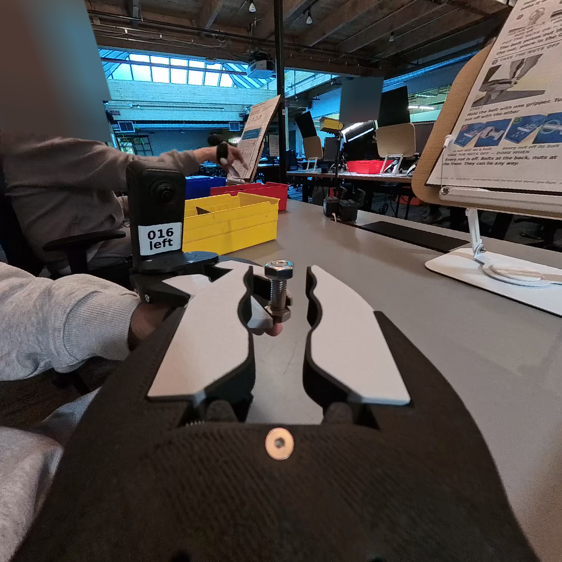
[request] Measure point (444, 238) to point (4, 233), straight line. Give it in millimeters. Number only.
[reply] 1276
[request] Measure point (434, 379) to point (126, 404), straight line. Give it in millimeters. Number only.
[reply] 85
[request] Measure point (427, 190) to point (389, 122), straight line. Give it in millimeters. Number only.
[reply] 1859
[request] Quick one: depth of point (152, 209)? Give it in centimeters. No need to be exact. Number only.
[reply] 21
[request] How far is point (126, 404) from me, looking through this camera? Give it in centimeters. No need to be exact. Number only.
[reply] 6
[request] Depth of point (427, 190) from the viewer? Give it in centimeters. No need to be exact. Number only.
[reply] 40
